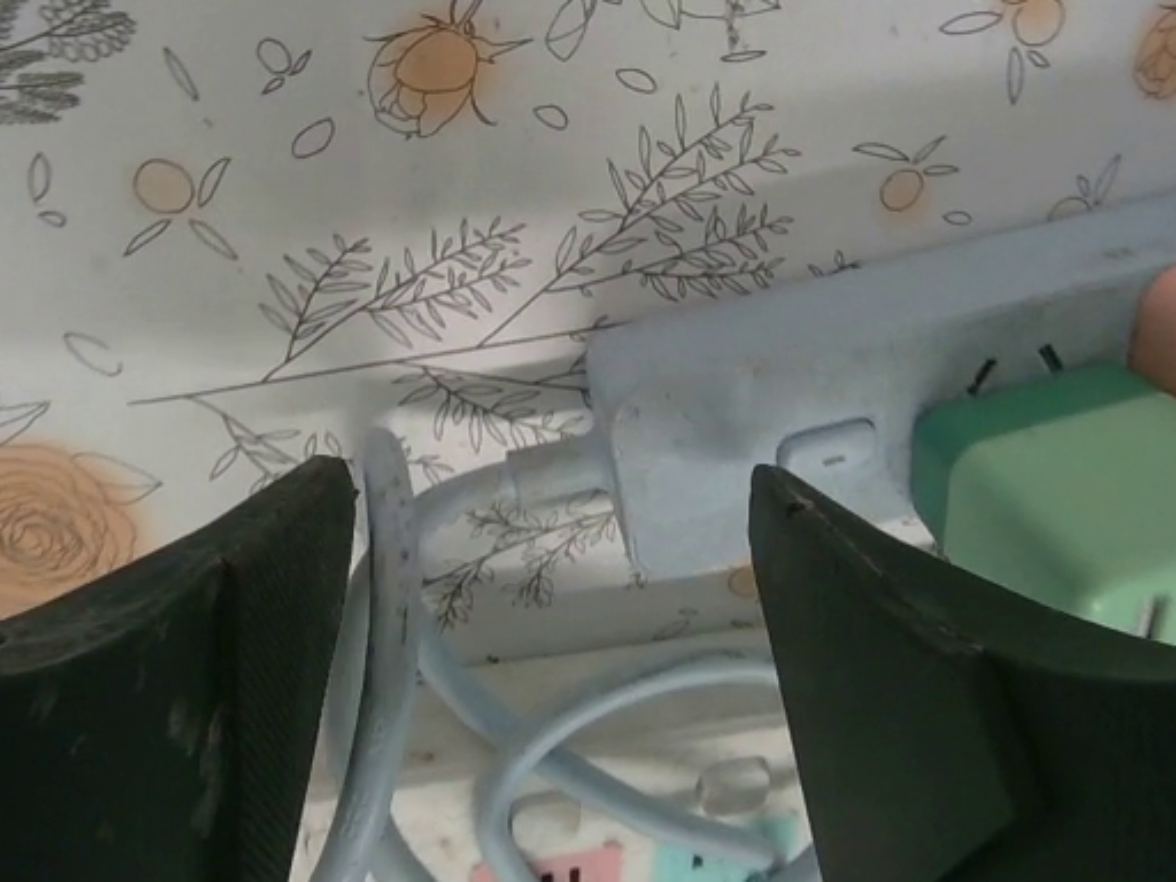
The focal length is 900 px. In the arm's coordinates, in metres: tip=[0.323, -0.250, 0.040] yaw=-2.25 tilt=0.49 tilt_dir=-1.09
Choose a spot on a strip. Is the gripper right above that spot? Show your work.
Strip: at (779, 409)
Spot straight below the gripper: (517, 397)
Offset right in the picture ~ 0.041 m
Offset up in the picture ~ 0.008 m
Picture right, in the arm's axes = (cos(yaw), sin(yaw)) = (cos(-2.25), sin(-2.25)) = (-0.628, -0.778)
Picture up, in the arm's axes = (-sin(yaw), cos(yaw)) = (0.778, -0.628)
Move = offset right * picture right + offset up * picture up = 0.041 * (-0.628, -0.778) + 0.008 * (0.778, -0.628) = (-0.020, -0.037) m
Goal = tip + move = (0.323, -0.250) + (-0.020, -0.037) = (0.303, -0.287) m
Distance to move = sqrt((-0.020)**2 + (-0.037)**2) = 0.042 m
Lined up (within 0.02 m)? 0.042 >= 0.02, so no
